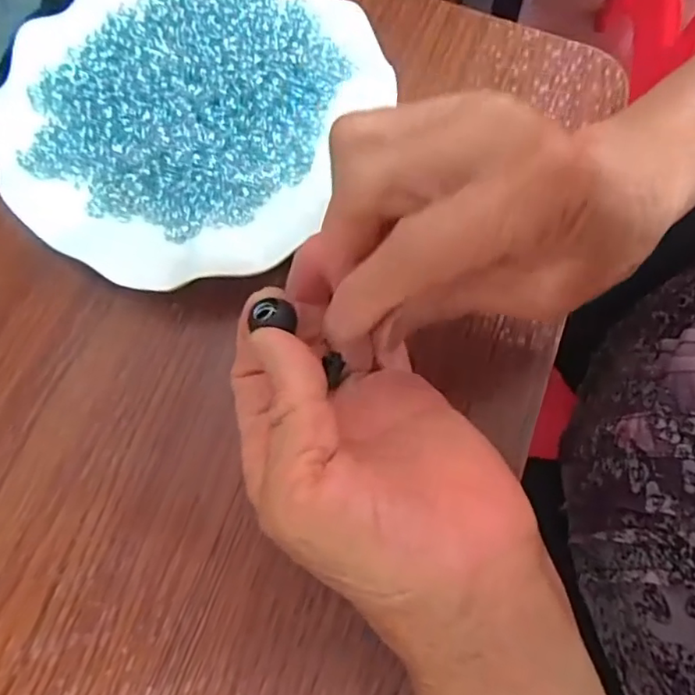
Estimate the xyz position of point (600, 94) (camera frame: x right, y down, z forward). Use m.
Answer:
(0.142, -0.142, 0.304)

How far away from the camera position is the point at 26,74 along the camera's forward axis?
0.953 ft

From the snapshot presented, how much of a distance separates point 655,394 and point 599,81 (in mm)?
177

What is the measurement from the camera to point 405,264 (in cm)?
16.3

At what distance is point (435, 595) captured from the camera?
0.520 ft

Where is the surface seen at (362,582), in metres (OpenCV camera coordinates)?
(0.005, 0.063, 0.162)

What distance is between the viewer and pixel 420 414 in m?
0.208

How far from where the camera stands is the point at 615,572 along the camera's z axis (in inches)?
11.33

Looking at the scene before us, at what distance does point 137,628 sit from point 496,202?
207 mm

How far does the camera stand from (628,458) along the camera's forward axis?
0.288 metres

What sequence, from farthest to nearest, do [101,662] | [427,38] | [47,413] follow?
[427,38] > [47,413] > [101,662]

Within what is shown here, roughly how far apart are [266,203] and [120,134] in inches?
2.75

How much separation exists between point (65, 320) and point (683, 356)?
29.2 cm

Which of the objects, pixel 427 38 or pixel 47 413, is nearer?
pixel 47 413

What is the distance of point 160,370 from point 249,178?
3.89 inches

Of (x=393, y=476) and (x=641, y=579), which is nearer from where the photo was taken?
(x=393, y=476)

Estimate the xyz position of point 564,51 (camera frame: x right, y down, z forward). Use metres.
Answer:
(0.126, -0.172, 0.317)

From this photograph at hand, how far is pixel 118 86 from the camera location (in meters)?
0.277

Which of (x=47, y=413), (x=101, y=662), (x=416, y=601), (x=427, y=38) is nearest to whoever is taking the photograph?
(x=416, y=601)

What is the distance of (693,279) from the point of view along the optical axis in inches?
12.28

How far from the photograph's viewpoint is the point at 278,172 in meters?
0.283

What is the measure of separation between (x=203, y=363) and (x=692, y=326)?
0.777 feet

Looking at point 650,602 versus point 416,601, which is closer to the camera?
point 416,601
